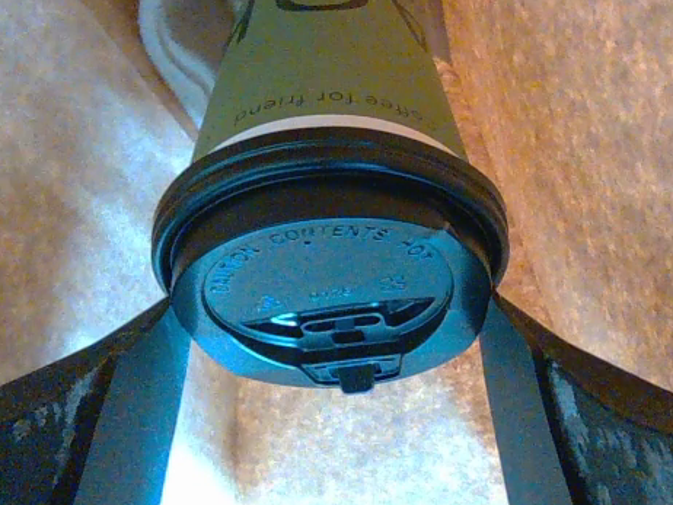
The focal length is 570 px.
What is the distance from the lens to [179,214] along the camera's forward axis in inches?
4.64

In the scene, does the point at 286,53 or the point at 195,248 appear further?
the point at 286,53

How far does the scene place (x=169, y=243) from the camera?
12.4 cm

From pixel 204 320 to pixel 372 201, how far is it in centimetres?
4.6

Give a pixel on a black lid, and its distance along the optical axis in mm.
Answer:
(327,271), 119 mm

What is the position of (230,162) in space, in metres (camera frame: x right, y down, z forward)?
(-0.021, -0.018, 0.114)

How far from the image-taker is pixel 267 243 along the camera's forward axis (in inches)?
4.43

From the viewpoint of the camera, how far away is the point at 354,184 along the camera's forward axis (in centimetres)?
11.2

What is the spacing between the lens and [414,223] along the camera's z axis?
111 millimetres

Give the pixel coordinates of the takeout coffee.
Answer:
(327,67)

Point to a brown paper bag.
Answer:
(603, 96)

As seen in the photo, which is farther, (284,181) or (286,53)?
(286,53)

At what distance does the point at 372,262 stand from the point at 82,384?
57 millimetres

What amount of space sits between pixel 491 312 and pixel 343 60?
0.226ft

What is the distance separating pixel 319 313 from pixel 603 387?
2.45 inches

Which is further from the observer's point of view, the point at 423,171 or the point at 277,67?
the point at 277,67

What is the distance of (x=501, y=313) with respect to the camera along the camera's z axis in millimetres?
125

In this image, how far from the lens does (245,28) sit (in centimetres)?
16.7

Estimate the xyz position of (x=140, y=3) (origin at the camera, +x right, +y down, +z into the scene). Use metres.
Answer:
(-0.082, -0.104, 0.238)

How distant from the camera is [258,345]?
0.432 ft
